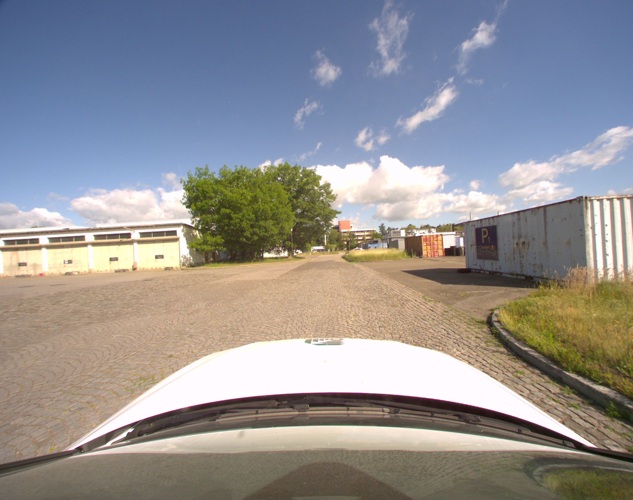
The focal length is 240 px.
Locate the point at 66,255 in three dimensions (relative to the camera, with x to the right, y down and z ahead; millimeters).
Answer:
(-32740, 932, 30440)

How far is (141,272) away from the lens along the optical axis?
27.3m

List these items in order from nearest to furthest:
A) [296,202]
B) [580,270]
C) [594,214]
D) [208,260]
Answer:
[580,270] < [594,214] < [208,260] < [296,202]

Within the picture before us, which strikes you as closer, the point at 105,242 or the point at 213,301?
the point at 213,301

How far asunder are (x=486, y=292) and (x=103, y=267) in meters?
40.1

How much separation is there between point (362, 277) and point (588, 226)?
8.44 meters

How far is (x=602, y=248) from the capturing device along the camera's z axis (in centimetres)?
662

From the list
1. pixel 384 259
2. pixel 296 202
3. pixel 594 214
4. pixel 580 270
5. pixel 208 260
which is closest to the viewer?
pixel 580 270

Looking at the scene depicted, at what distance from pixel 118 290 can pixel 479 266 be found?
59.5 feet

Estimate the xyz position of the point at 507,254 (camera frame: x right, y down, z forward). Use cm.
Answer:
(757, 21, 960)

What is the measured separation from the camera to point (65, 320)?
6324mm

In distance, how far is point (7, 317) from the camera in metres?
7.01

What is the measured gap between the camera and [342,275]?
14.2 m

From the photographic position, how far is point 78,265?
30.3m

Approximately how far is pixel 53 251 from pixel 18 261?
15.9 feet

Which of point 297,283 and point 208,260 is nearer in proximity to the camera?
point 297,283

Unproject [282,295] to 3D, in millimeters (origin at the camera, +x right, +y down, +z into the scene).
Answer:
(-1344, 1613, 8330)

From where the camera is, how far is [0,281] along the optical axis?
25961 millimetres

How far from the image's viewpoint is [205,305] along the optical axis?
7.13 meters

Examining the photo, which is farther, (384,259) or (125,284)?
(384,259)

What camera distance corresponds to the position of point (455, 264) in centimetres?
1729

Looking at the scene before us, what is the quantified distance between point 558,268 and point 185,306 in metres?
11.6

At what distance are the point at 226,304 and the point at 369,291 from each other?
4.88 meters
